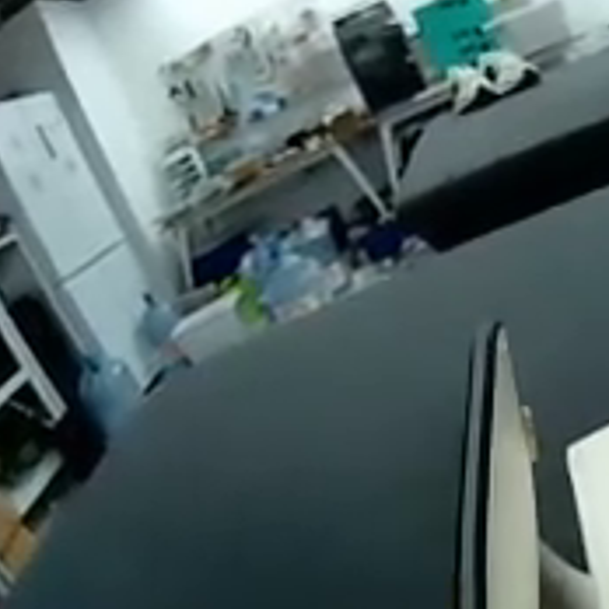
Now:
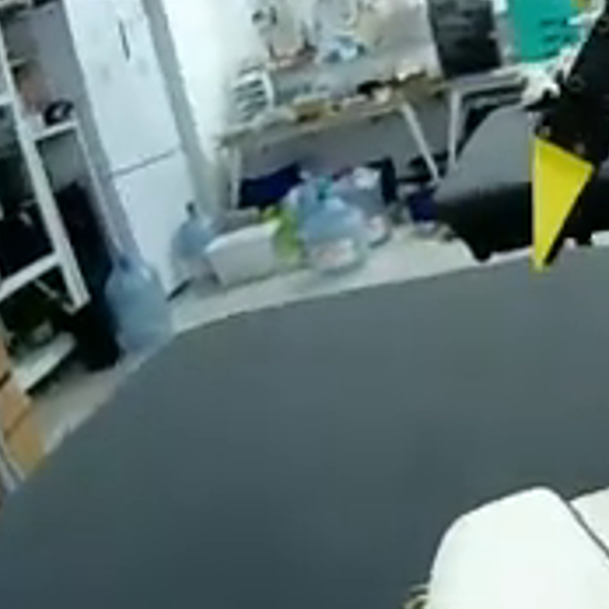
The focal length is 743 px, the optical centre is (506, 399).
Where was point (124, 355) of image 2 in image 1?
[114, 447]
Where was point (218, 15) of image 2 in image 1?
[134, 100]
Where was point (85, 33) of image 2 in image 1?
[7, 143]
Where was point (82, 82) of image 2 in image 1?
[13, 193]
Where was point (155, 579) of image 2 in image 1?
out of view
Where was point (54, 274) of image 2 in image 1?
[26, 391]
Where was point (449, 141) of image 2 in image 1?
[389, 173]
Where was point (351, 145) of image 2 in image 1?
[293, 200]
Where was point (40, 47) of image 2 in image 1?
out of view
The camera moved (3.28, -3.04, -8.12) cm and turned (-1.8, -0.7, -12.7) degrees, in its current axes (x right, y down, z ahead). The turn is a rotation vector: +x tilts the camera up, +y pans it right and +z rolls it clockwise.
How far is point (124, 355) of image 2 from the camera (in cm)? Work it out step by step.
Match in image 1: (114, 447)
Lens distortion: too large to triangulate
Estimated depth ~ 336.6 cm
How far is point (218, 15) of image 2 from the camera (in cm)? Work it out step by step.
Match in image 1: (134, 100)
Lens distortion: too large to triangulate
Estimated depth ~ 445.5 cm
